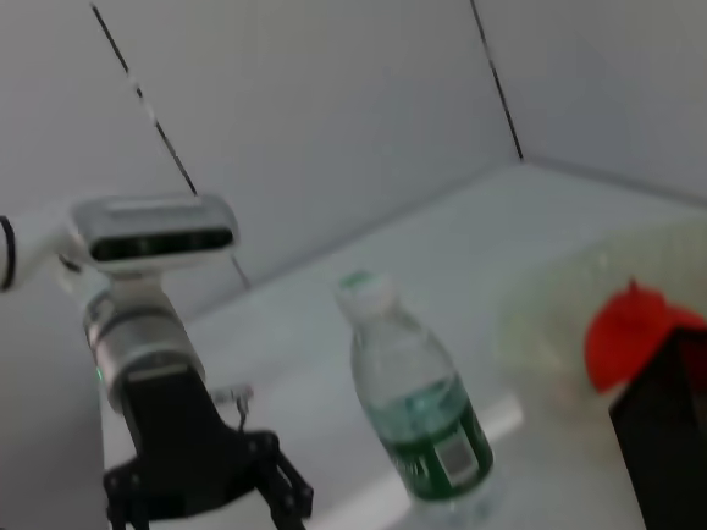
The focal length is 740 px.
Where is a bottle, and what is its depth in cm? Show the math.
Location: (415, 409)
Endpoints: (369, 419), (459, 375)
Apparent size = sqrt((459 - 369)^2 + (419 - 375)^2) = 100 px
Real size ≈ 5.8 cm
Depth = focal length * real size / apparent size = 740 * 5.8 / 100 = 42.9 cm
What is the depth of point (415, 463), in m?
0.428
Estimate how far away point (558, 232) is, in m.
0.758
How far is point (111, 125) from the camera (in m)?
0.828
